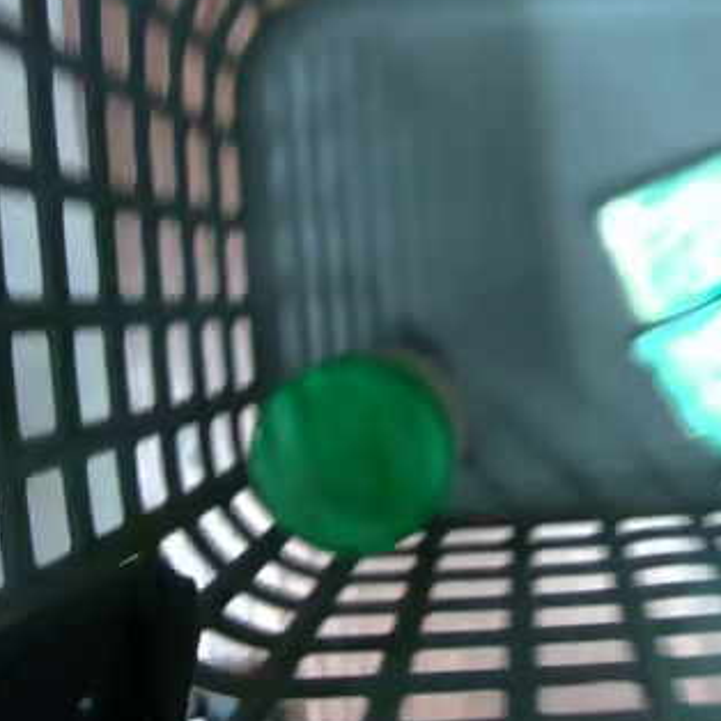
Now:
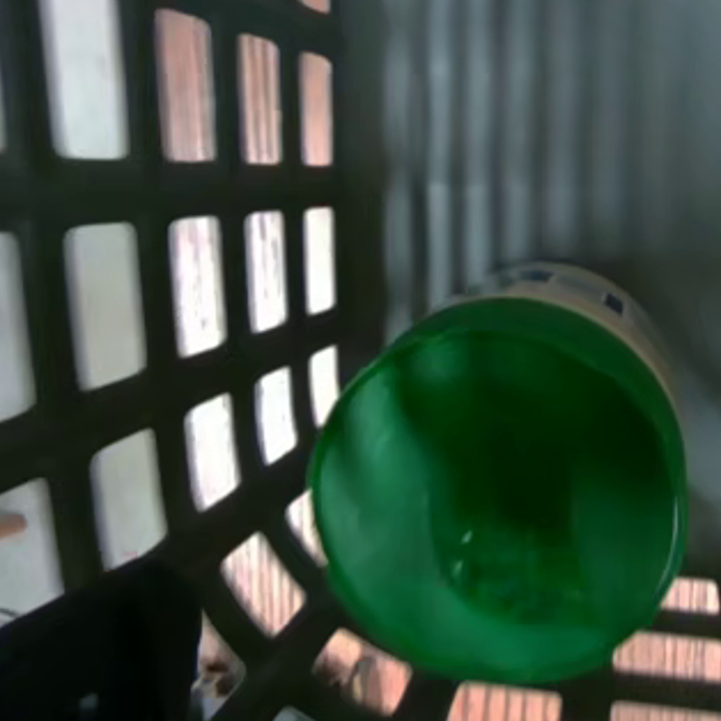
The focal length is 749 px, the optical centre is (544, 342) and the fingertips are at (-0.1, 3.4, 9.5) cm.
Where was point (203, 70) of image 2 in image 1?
[177, 247]
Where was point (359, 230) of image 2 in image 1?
[263, 334]
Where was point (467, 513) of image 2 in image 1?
[336, 465]
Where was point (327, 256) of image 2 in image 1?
[247, 348]
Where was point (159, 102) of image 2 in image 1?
[158, 265]
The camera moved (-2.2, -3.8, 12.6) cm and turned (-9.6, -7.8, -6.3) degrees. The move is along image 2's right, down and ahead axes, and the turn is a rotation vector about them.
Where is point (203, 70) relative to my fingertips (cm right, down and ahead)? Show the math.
Same point in image 1: (177, 247)
Lens distortion: small
Without the rotation = (177, 247) rotated by (9.6, 7.8, 6.3) degrees = (304, 90)
Shift in x = 304 - 203 = 101 px
Pixels from centre = 304 - 544 = -240 px
Depth = (focal length × move right - pixels from centre × move ahead) / shift = (749 × (-2.2) - (-240) × 12.6) / 101 = (-1647.8 - (-3024)) / 101 = 1376.2 / 101 = 13.6 cm
Right of the camera = (x - centre x) × depth / focal length = (203 - 544) × 13.6 / 749 = -6.2 cm
Down from the camera = (y - centre y) × depth / focal length = (70 - 342) × 13.6 / 749 = -4.9 cm
From the fingertips = (right, down, depth) - fingertips = (-6.2, -4.9, 13.6) - (-0.1, 3.4, 9.5) = (-6.1, -8.3, 4.1) cm
If I closed now, would that point be between the fingertips? no
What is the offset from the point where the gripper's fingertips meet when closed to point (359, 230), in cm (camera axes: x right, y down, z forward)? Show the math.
Same point in image 1: (263, 334)
Lens distortion: small
Without the rotation = (263, 334) rotated by (9.6, 7.8, 6.3) degrees = (380, 185)
Shift in y = 185 - 230 = -45 px
Pixels from centre = 185 - 342 = -157 px
Depth = (focal length × move down - pixels from centre × move ahead) / shift = (749 × (-3.8) - (-157) × 12.6) / (-45) = (-2846.2 - (-1978.2)) / (-45) = -868 / (-45) = 19.3 cm
Right of the camera = (x - centre x) × depth / focal length = (359 - 544) × 19.3 / 749 = -4.8 cm
Down from the camera = (y - centre y) × depth / focal length = (230 - 342) × 19.3 / 749 = -2.9 cm
From the fingertips = (right, down, depth) - fingertips = (-4.8, -2.9, 19.3) - (-0.1, 3.4, 9.5) = (-4.7, -6.3, 9.8) cm
If I closed now, would that point be between the fingertips? no
